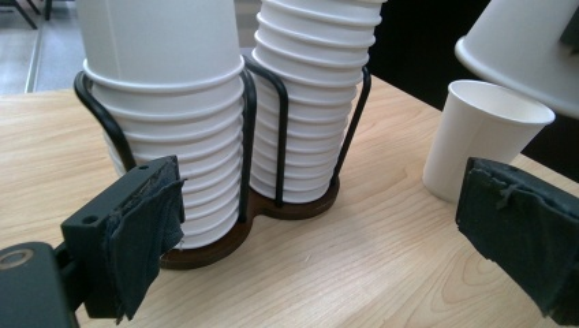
[INFO] true distance the single upright cup seen at (477,134) to the cup holder seen at (226,239): 9.3 inches.
[INFO] distance from camera to point (112,294): 2.5 inches.
[INFO] distance from the held cup seen at (518,47) to point (362,239): 7.2 inches.
